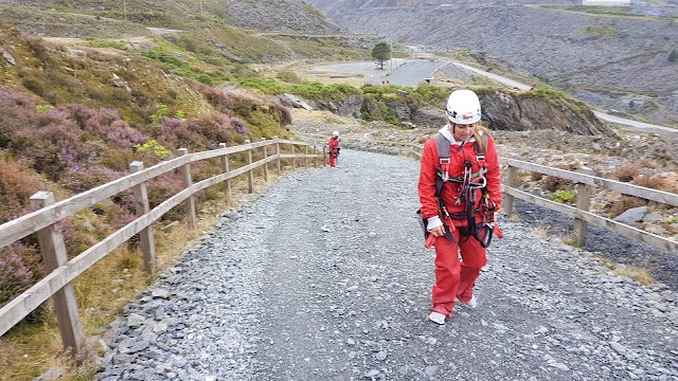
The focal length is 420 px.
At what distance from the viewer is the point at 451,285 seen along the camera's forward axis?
4.33 m

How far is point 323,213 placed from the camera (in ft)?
29.3

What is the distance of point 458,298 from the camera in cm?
473

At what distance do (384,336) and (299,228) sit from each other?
3876 mm

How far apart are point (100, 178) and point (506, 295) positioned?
21.3 ft

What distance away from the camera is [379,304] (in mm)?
4809

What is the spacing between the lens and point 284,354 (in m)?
3.88

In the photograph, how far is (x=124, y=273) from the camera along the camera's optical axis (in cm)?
522

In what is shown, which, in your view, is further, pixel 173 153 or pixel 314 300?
pixel 173 153

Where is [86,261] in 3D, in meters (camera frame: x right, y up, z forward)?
(-2.24, -0.63, 3.74)

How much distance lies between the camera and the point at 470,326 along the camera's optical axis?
4.29 meters

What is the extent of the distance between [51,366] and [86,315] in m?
0.94

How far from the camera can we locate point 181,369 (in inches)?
143

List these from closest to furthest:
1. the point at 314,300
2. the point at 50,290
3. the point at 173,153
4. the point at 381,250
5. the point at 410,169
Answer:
1. the point at 50,290
2. the point at 314,300
3. the point at 381,250
4. the point at 173,153
5. the point at 410,169

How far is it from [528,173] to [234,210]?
741 centimetres

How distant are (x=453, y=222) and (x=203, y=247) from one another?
13.3ft

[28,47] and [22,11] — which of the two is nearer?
[28,47]

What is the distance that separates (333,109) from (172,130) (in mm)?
36705

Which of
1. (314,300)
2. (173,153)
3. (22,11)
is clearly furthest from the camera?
(22,11)

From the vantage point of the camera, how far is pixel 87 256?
3.77m

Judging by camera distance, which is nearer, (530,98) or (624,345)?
(624,345)

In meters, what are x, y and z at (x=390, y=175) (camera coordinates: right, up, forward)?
(1.81, 0.54, 14.91)

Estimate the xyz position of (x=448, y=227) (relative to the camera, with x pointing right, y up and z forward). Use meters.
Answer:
(1.09, -0.36, 4.20)
